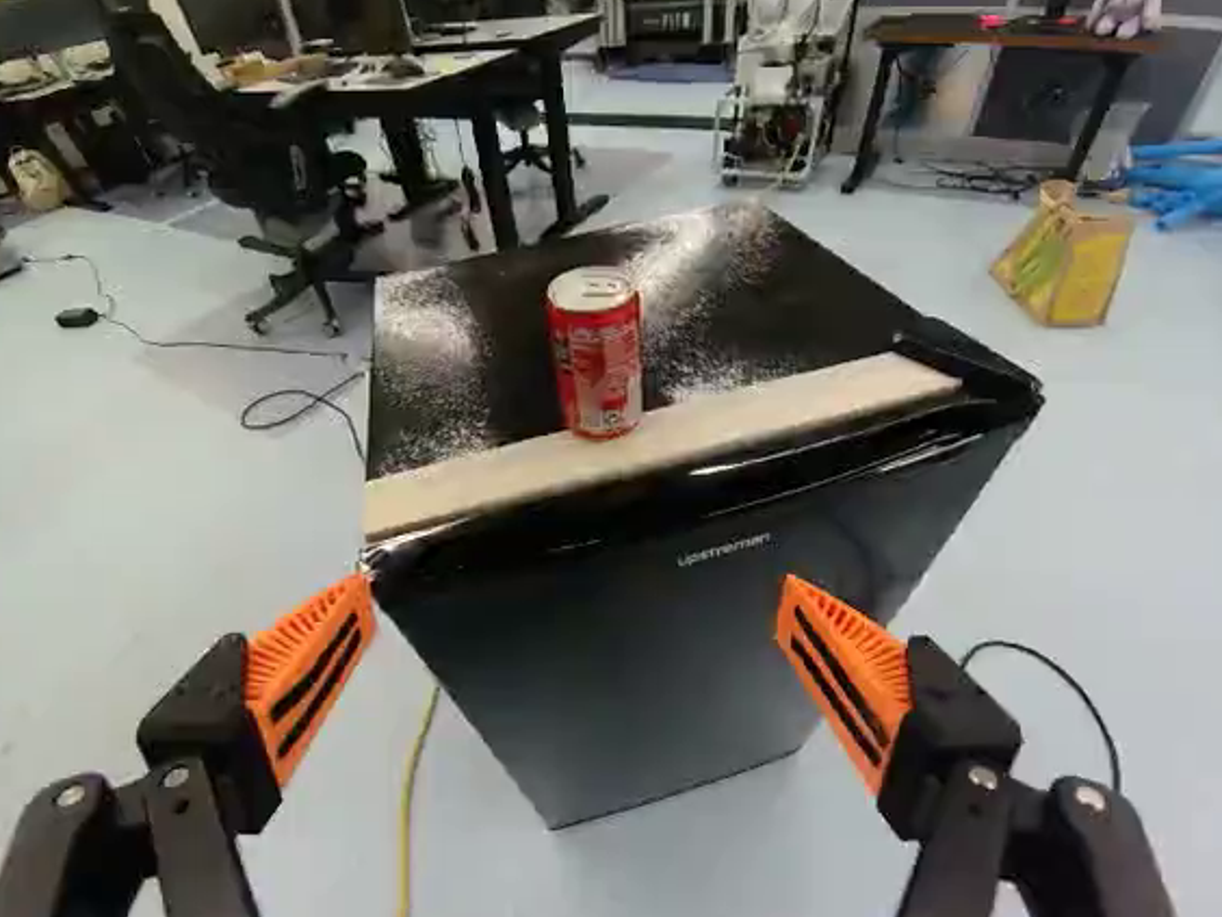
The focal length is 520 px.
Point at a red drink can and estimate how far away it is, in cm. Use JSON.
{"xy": [594, 352], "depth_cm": 31.0}
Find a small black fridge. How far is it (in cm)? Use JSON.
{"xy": [607, 664], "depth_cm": 45.7}
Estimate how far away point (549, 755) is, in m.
0.589
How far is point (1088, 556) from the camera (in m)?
1.132
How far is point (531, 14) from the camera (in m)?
2.344
